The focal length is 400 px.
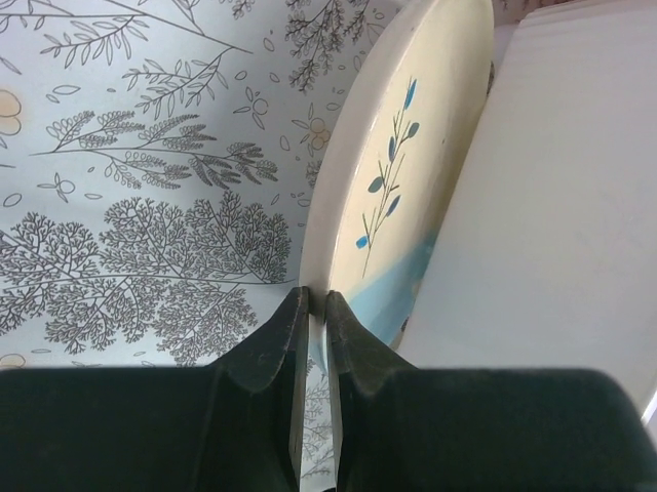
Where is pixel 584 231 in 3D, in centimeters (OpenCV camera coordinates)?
(12.8, -0.9, 19.3)

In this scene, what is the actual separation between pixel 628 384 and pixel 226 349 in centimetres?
20.7

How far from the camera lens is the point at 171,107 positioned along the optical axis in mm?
182

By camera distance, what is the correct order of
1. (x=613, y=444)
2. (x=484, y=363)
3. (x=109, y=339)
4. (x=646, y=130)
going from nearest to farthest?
(x=613, y=444), (x=646, y=130), (x=109, y=339), (x=484, y=363)

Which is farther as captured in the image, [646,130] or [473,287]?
[473,287]

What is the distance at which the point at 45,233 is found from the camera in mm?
173

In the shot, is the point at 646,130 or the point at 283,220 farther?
the point at 283,220

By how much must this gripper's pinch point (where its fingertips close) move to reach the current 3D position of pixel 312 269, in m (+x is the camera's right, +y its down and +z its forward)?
(-0.001, -0.011, -0.010)

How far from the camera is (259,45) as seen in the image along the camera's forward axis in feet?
0.635

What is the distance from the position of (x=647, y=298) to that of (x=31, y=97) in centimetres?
26.1

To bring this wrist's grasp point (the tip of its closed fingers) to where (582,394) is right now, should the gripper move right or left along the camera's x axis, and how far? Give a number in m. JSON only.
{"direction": "right", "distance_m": 0.023}

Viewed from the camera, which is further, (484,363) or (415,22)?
(484,363)

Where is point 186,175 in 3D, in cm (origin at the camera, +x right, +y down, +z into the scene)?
(-6.6, -3.6, 19.7)

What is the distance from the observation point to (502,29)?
0.270m

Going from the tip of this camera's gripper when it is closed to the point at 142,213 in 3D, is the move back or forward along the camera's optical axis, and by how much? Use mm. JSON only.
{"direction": "forward", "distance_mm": 43}

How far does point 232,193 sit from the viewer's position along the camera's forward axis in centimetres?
21.4

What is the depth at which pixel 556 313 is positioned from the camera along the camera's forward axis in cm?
19.9

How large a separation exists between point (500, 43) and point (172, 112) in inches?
8.49

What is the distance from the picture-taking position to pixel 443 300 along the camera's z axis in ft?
0.864

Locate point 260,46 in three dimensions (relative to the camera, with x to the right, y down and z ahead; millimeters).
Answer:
(-29, -99, 194)

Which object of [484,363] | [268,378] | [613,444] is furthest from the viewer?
[484,363]

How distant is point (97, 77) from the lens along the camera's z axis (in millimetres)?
163

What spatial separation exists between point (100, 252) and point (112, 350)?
56 mm

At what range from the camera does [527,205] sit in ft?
0.724

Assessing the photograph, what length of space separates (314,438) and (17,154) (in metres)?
0.290

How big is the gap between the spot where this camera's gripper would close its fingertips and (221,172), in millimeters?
95

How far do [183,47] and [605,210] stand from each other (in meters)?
0.206
